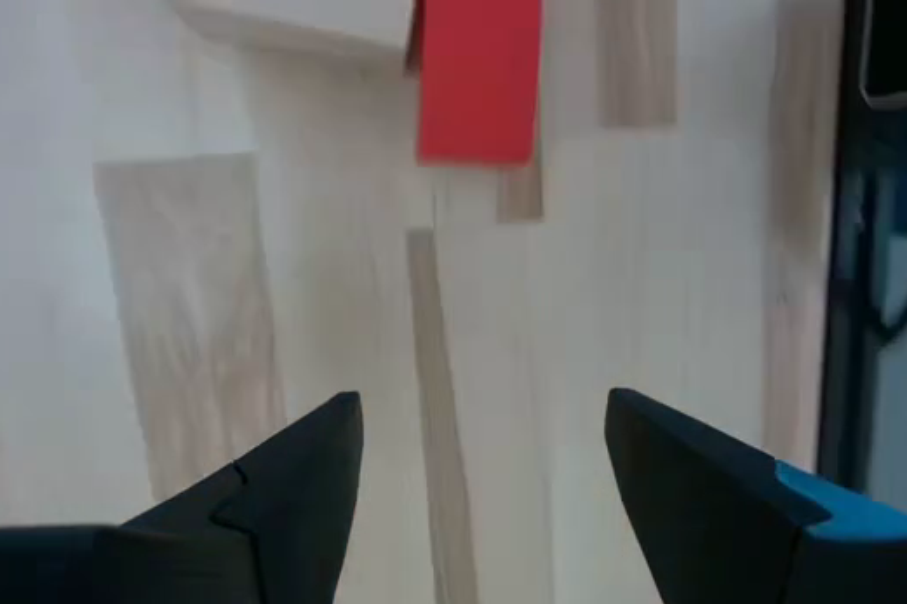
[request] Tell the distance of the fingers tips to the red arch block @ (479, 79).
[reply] roughly 3.3 in
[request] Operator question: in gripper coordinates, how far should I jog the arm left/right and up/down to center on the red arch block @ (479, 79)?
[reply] right: 0.1 in / up: 2.5 in
